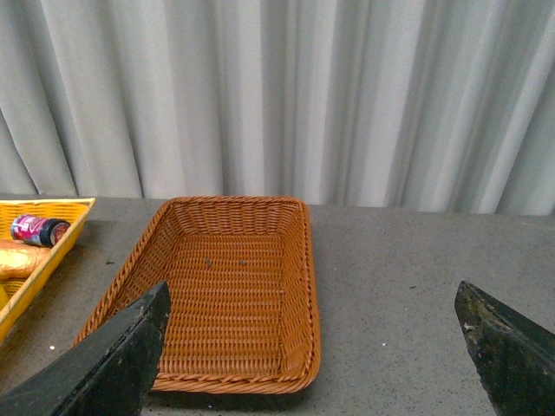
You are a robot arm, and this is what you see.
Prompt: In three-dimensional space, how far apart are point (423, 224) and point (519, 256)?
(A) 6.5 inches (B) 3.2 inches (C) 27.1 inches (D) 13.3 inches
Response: A

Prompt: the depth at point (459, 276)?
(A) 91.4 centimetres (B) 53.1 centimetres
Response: B

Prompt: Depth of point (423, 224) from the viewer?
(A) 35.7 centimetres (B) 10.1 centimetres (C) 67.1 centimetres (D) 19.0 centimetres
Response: C

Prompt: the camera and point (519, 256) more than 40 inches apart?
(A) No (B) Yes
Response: A

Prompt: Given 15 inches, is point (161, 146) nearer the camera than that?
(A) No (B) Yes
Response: A

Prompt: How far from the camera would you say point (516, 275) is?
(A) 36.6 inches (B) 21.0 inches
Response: B

